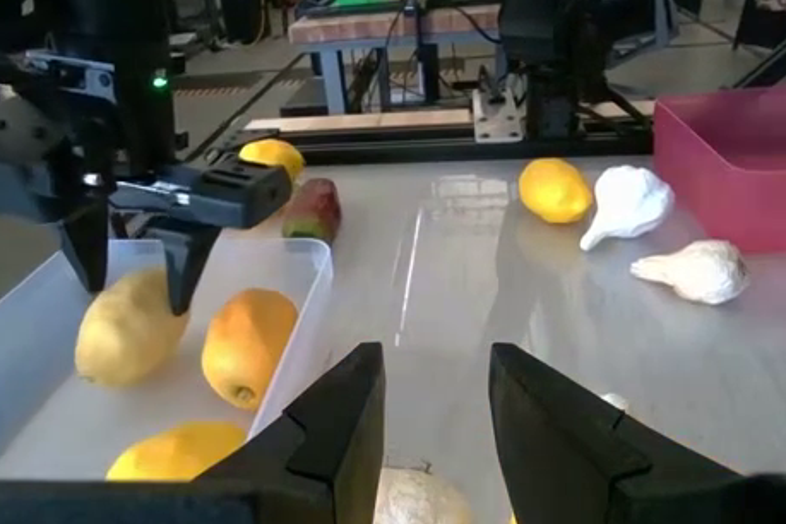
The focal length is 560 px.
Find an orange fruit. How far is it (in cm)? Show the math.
Pixel: (254, 322)
Endpoints: (221, 396), (267, 290)
Apparent span = sqrt((267 - 221)^2 + (396 - 290)^2) = 116 px
Physical span ≈ 6.3 cm
Depth = focal length * physical span / apparent span = 560 * 6.3 / 116 = 30.4 cm
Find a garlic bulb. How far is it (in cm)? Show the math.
Pixel: (634, 196)
Endpoints: (597, 205), (662, 221)
Apparent span = sqrt((662 - 597)^2 + (221 - 205)^2) = 67 px
Physical span ≈ 4.7 cm
Depth = focal length * physical span / apparent span = 560 * 4.7 / 67 = 39.3 cm
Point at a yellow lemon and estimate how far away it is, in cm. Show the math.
Pixel: (553, 190)
Endpoints: (519, 191), (589, 191)
Apparent span = 589 - 519 = 70 px
Physical span ≈ 5.6 cm
Depth = focal length * physical span / apparent span = 560 * 5.6 / 70 = 44.8 cm
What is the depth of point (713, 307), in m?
0.356
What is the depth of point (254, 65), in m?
4.533
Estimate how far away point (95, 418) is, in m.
0.322
